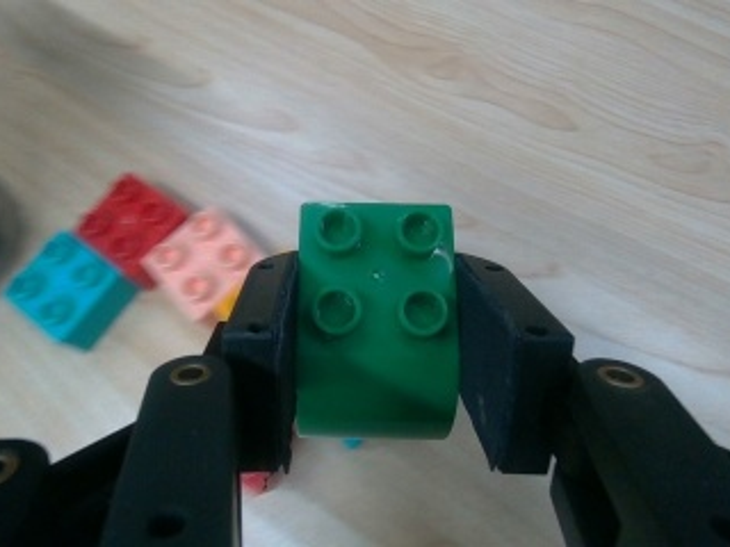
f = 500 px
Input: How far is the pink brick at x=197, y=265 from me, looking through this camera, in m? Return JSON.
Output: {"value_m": 0.171}
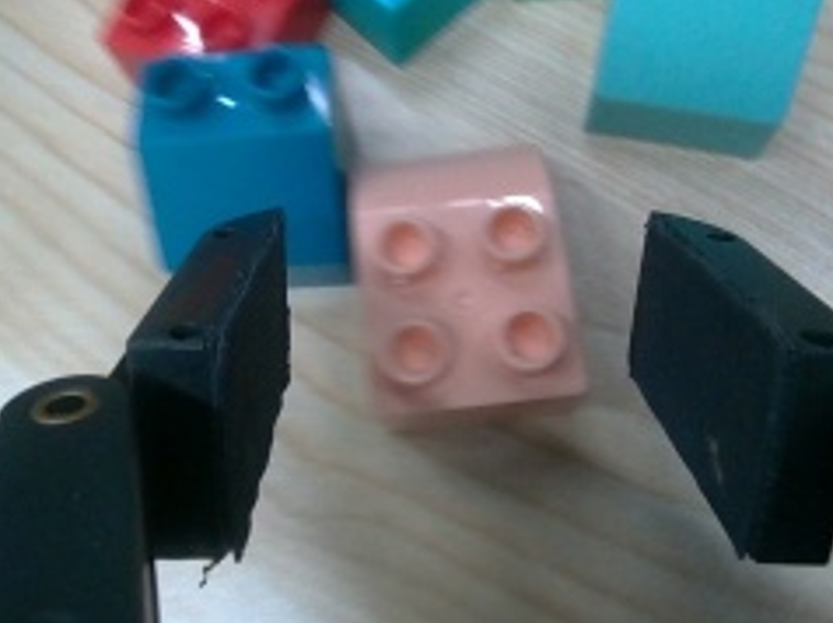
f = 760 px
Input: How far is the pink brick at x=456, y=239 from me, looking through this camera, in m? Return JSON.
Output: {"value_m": 0.115}
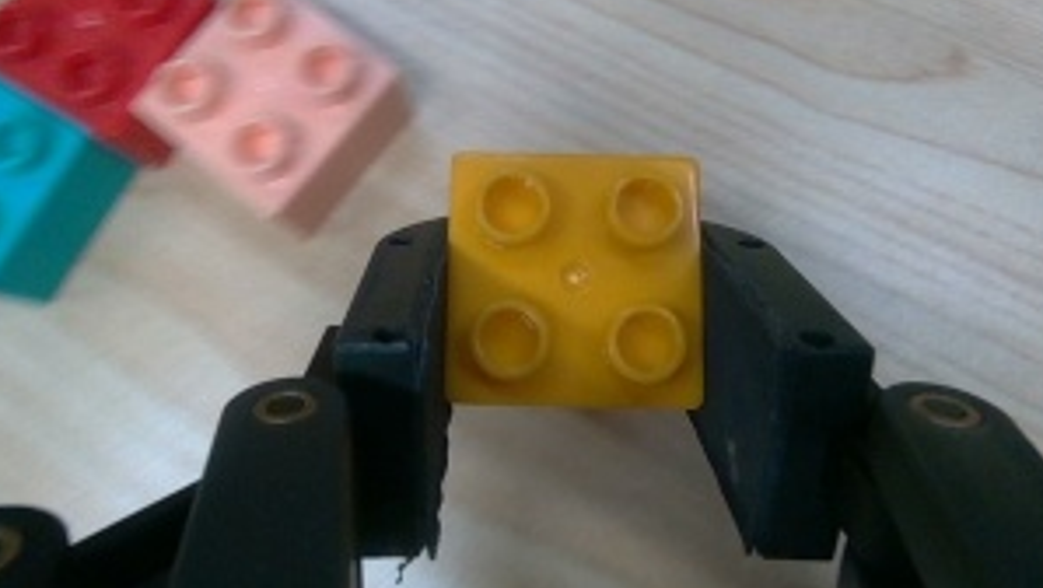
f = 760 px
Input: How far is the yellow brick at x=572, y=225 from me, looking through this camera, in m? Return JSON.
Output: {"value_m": 0.095}
